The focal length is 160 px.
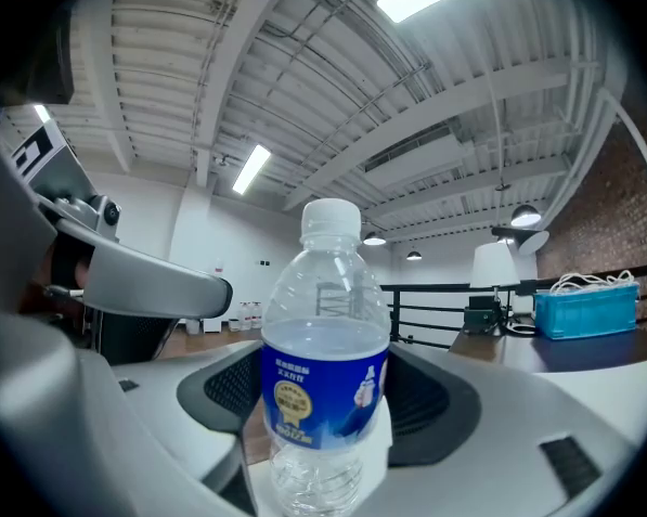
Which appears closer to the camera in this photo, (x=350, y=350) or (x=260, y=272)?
(x=350, y=350)

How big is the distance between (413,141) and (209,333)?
13.595 feet

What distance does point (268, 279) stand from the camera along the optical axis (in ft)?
10.77

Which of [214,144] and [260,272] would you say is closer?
[214,144]

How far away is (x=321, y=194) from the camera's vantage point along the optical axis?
3.39 meters

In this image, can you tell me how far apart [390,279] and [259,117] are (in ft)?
18.93

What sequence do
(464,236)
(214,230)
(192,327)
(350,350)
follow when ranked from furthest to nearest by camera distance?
(464,236)
(214,230)
(192,327)
(350,350)

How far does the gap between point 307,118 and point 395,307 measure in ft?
7.95

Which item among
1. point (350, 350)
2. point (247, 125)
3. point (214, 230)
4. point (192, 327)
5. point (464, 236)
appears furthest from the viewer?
point (464, 236)

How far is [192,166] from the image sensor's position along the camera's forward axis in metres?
2.25

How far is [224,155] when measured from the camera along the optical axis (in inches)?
68.05

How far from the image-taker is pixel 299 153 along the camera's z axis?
7.309 feet

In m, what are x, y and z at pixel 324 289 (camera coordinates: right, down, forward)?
(0.001, 0.017, 0.088)

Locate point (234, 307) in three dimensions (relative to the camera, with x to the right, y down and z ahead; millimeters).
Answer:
(-1694, 925, 2828)

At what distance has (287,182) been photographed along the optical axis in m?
2.92

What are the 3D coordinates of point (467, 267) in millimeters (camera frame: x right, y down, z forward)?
(4088, 237, 3724)

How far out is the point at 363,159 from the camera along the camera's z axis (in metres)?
1.94

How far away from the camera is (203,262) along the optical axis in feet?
8.37

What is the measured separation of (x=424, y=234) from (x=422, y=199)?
2021 mm

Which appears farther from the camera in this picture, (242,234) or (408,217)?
(408,217)

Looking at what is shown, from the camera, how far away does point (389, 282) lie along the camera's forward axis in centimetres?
577.1

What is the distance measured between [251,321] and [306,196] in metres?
2.59

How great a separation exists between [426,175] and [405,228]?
106.76 inches
